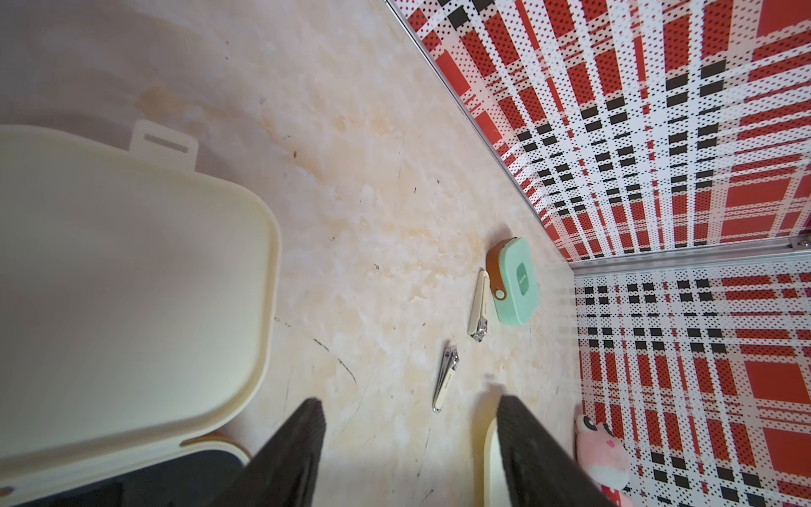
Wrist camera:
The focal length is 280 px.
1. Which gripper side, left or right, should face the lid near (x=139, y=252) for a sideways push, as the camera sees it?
left
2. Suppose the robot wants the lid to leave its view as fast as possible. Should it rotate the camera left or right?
right
